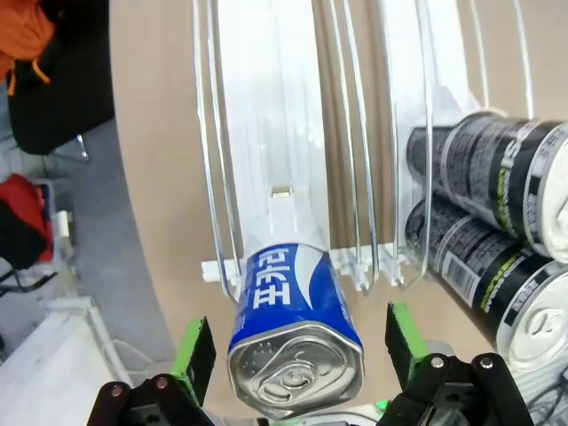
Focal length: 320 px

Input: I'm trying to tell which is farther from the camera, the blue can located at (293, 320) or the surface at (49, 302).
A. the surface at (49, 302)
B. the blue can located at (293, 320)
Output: A. the surface at (49, 302)
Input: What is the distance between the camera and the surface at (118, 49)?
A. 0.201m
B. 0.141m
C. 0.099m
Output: A. 0.201m
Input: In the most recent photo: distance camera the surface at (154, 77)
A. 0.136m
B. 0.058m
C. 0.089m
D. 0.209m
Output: D. 0.209m
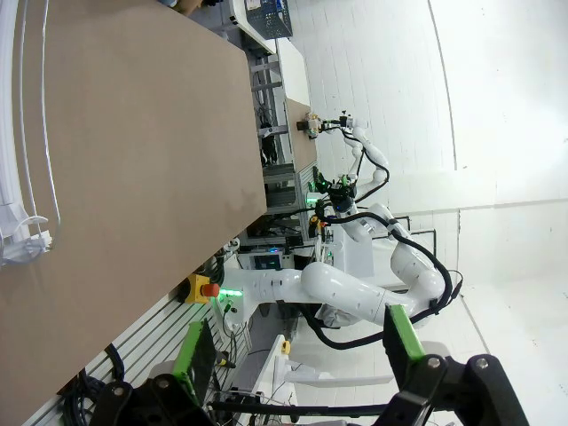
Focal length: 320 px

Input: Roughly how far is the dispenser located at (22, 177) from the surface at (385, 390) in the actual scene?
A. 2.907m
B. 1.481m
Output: A. 2.907m
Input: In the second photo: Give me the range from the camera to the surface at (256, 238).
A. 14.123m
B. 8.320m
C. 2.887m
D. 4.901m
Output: C. 2.887m
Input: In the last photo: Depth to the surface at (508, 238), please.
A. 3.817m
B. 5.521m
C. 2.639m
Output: A. 3.817m
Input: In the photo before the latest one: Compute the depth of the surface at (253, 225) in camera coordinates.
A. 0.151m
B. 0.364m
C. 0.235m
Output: C. 0.235m
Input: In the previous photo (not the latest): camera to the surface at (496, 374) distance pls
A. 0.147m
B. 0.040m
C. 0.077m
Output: C. 0.077m
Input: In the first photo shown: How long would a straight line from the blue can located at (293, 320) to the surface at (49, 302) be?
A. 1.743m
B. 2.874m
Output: A. 1.743m
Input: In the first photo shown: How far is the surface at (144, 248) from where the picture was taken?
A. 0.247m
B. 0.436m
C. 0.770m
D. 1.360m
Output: A. 0.247m
